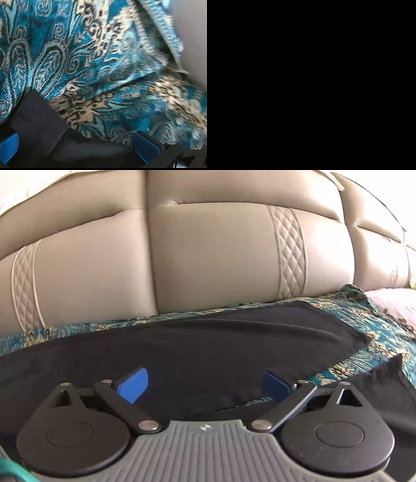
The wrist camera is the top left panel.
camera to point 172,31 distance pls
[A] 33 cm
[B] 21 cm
[B] 21 cm
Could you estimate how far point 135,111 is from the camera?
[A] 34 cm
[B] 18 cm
[B] 18 cm
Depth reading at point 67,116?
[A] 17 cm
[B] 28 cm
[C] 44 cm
[A] 17 cm
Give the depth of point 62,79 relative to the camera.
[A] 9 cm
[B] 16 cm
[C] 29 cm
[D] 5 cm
[B] 16 cm
